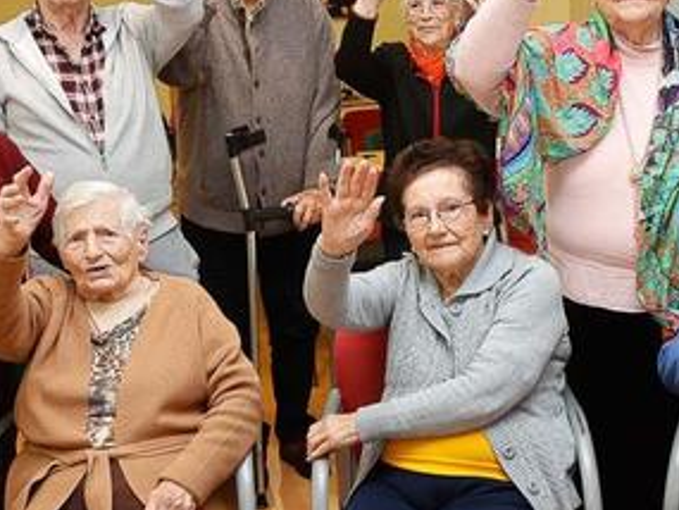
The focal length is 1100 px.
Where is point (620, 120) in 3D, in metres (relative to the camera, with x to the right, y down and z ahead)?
(0.53, -0.25, 2.07)

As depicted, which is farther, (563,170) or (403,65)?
(403,65)

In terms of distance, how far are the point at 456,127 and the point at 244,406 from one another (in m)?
1.37

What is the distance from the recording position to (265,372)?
4515mm

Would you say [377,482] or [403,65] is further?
[403,65]

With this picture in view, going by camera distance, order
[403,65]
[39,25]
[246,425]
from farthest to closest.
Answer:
1. [403,65]
2. [39,25]
3. [246,425]

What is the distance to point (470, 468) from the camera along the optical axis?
1.95 meters

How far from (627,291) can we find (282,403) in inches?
60.9

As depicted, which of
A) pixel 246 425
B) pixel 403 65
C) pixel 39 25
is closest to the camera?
pixel 246 425

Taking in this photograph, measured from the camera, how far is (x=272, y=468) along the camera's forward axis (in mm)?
3508

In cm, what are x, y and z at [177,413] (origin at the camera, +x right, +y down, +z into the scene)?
(-29, 29, 199)

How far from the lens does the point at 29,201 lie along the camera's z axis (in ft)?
6.02

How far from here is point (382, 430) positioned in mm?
1925

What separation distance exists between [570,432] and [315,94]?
4.61ft

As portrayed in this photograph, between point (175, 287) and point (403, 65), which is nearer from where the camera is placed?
point (175, 287)

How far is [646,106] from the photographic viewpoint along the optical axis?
6.78 feet

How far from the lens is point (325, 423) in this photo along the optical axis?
1976mm

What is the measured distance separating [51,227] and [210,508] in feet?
2.03

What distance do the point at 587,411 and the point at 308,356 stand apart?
1257mm

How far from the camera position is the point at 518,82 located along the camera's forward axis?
2129mm

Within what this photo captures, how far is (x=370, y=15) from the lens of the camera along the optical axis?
10.3 feet

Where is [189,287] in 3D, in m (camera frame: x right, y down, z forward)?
(-0.28, 0.06, 2.09)

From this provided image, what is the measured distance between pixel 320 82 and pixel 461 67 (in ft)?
3.15
